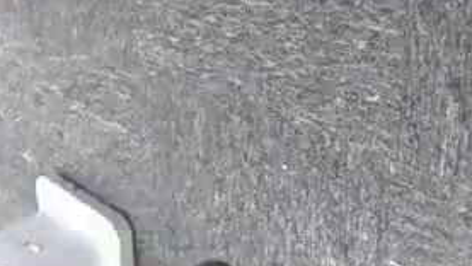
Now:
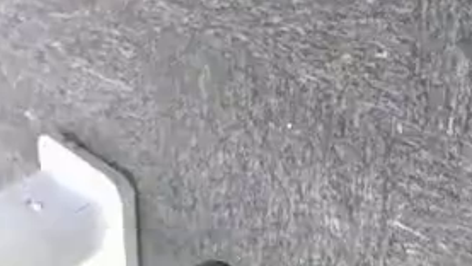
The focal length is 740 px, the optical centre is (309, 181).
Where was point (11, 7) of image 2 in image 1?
[9, 51]
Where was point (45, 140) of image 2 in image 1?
[43, 182]
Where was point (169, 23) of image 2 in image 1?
[164, 67]
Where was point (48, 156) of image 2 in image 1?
[46, 197]
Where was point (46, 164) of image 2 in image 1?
[44, 206]
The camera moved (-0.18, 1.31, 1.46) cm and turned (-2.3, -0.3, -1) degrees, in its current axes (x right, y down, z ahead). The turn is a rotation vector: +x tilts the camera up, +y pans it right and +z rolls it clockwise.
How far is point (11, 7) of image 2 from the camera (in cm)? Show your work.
Match in image 1: (9, 51)
Lens distortion: small
Without the rotation = (9, 51) rotated by (2.3, 0.3, 1) degrees = (14, 15)
Disparity in y = 15 − 7 = 8 px, too small to triangulate
Depth ≈ 135.9 cm
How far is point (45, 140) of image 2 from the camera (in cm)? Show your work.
Match in image 1: (43, 182)
Lens distortion: small
Without the rotation = (43, 182) rotated by (2.3, 0.3, 1) degrees = (47, 148)
Disparity in y = 148 − 140 = 8 px, too small to triangulate
Depth ≈ 135.5 cm
